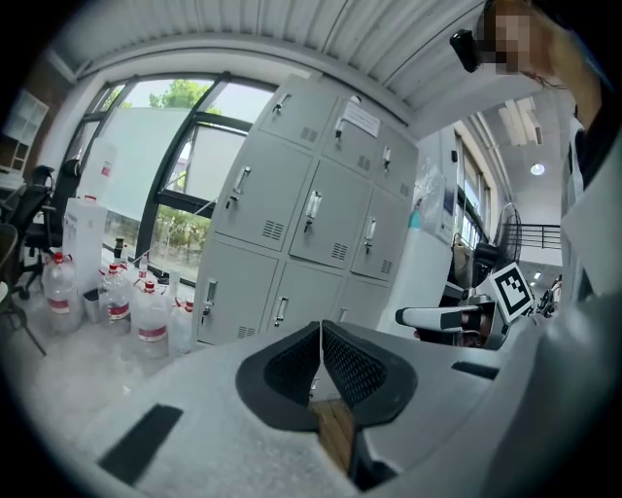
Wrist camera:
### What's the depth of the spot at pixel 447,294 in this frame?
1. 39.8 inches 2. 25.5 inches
1. 39.8 inches

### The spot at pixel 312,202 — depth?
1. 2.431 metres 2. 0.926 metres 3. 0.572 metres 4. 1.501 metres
3. 0.572 metres

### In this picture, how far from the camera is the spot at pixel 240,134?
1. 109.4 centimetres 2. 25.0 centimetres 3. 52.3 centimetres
1. 109.4 centimetres

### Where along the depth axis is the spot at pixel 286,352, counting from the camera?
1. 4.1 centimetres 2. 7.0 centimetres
2. 7.0 centimetres

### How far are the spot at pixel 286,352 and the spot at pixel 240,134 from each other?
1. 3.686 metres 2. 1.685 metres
2. 1.685 metres

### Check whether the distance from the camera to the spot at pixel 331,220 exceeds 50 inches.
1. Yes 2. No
2. No

